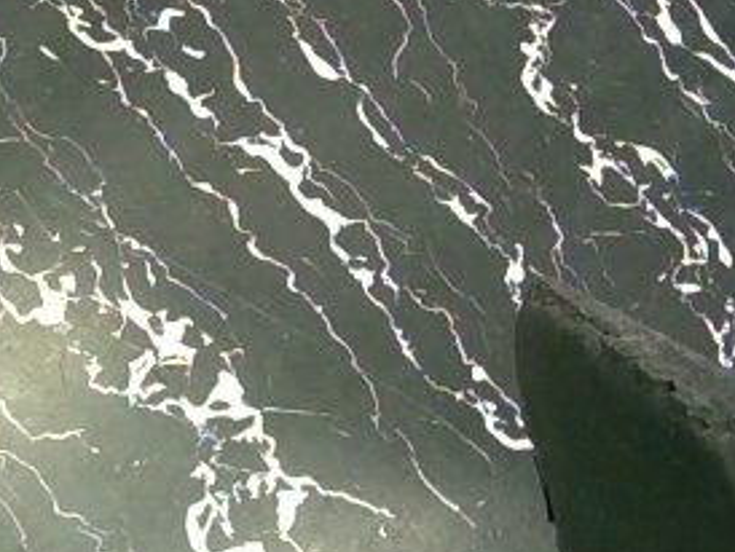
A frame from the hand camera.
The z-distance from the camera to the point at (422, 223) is 513 mm.
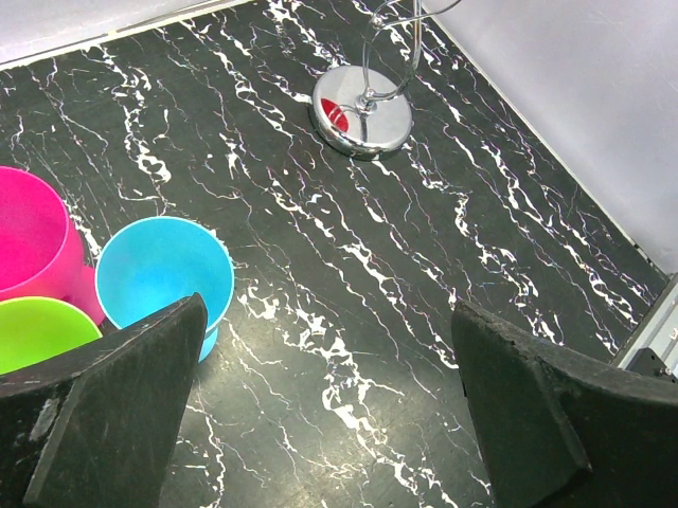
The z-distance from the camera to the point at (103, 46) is 495 mm.
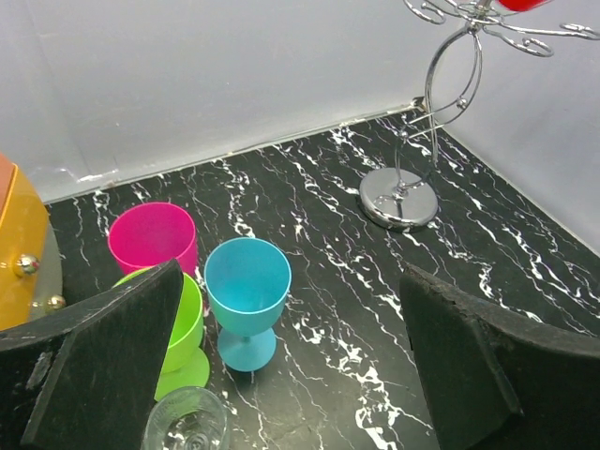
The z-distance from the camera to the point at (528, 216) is 682 mm.
